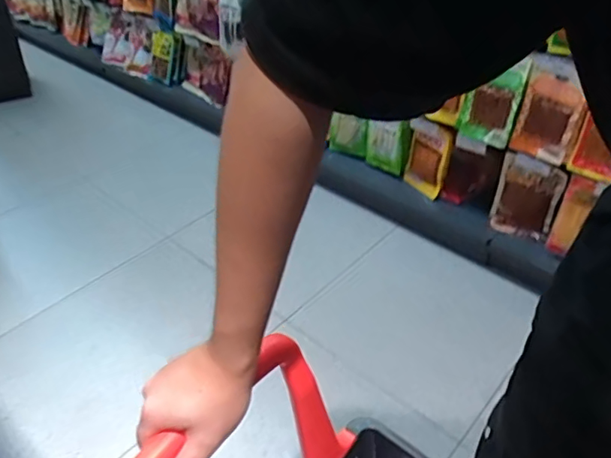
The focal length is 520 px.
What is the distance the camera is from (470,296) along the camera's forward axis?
1.796m

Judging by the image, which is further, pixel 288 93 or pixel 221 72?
pixel 221 72

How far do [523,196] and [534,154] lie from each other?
7.44 inches

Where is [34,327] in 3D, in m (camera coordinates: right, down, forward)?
(-0.881, 0.321, 1.705)

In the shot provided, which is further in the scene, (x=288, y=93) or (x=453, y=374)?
(x=453, y=374)

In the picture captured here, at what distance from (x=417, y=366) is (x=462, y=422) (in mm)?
242

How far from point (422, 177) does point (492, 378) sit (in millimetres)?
793

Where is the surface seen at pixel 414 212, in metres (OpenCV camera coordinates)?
(0.428, -0.066, 2.059)

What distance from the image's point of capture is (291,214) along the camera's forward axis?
14.77 inches

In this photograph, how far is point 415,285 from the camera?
1894 millimetres

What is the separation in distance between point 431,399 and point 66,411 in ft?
3.411

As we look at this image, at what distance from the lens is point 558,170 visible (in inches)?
64.31

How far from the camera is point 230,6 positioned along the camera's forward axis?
232.5cm

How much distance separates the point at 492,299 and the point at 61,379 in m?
1.382

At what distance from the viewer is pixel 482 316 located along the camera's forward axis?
67.96 inches

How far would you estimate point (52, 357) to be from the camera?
5.317 feet

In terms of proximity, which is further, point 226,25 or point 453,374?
point 226,25

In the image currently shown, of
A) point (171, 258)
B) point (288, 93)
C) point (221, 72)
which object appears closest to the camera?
point (288, 93)

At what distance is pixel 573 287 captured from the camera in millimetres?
477

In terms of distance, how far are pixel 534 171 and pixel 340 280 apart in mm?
747

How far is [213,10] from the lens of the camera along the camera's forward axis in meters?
2.611

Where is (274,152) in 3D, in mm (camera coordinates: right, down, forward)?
(-20, -49, 335)

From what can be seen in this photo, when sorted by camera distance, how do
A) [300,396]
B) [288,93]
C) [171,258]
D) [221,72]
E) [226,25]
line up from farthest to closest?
[221,72] > [226,25] > [171,258] > [300,396] > [288,93]
